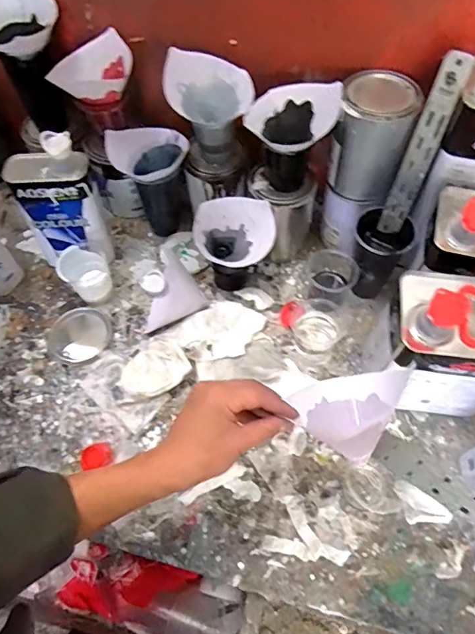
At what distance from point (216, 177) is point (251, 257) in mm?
145

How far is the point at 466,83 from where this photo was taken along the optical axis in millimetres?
542

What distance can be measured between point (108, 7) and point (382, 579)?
0.840 meters

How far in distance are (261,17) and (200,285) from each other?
389mm

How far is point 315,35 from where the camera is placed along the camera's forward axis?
0.633m

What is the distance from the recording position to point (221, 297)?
739mm

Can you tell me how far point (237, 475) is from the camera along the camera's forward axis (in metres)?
0.597

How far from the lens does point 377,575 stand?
0.542 m

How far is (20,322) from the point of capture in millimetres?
735

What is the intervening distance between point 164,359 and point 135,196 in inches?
12.67

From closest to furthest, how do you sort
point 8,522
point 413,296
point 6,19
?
point 8,522
point 413,296
point 6,19

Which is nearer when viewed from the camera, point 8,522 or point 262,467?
point 8,522

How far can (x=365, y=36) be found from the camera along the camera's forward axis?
0.596 metres

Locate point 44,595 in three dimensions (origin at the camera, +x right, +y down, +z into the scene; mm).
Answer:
(-310, 448, 723)

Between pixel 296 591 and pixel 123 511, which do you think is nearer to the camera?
pixel 123 511

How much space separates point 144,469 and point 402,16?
59.2 centimetres

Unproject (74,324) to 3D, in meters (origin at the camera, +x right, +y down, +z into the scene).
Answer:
(-0.267, 0.013, 0.754)

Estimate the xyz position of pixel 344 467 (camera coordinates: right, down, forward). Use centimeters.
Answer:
(14.4, 20.1, 60.5)

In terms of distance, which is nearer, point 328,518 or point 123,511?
point 123,511

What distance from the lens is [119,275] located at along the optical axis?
77.6 centimetres

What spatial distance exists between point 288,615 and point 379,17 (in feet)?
4.310

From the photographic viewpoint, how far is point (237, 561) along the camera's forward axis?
0.554 metres

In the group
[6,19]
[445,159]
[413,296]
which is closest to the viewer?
[413,296]
